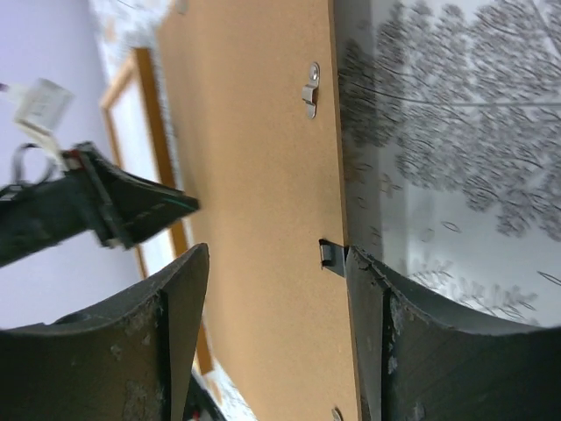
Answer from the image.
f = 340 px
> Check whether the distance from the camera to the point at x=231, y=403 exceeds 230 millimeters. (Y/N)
Y
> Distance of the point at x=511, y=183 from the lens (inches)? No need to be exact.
5 inches
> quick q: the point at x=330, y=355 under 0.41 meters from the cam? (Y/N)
Y
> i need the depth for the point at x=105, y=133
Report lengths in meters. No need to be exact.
0.74 meters
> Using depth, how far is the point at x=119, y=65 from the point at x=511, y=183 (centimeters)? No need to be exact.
62 centimeters
